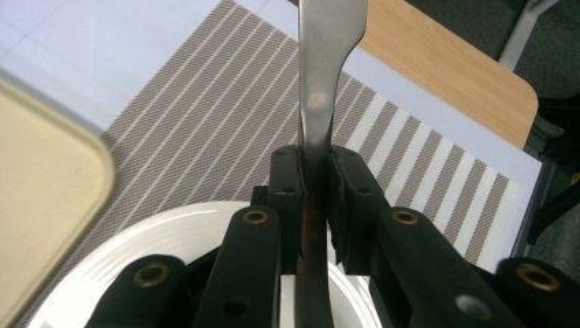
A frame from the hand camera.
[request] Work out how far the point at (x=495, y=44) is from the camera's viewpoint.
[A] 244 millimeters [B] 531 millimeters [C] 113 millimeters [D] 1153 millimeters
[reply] [D] 1153 millimeters
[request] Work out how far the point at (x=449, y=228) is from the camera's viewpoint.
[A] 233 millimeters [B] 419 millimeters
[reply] [A] 233 millimeters
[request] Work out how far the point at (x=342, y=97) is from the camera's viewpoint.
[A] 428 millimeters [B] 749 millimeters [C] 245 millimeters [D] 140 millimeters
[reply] [C] 245 millimeters
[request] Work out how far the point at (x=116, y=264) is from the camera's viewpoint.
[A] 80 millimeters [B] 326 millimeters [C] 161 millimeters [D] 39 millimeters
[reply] [C] 161 millimeters
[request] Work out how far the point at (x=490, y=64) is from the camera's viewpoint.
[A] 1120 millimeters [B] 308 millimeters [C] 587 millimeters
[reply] [B] 308 millimeters
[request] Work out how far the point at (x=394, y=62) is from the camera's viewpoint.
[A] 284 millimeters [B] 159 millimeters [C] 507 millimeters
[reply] [A] 284 millimeters
